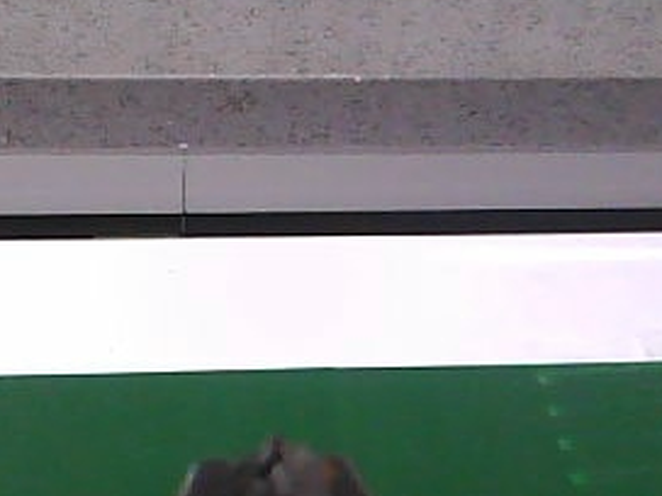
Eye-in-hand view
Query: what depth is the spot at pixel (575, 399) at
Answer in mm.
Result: The spot at pixel (575, 399) sits about 433 mm away.
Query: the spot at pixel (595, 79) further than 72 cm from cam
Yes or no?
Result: no
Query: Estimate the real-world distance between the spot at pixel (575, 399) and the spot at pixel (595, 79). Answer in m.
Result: It's about 0.187 m.
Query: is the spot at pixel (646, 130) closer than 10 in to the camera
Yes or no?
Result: no
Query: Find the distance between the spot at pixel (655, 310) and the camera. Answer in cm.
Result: It's 57.8 cm away.
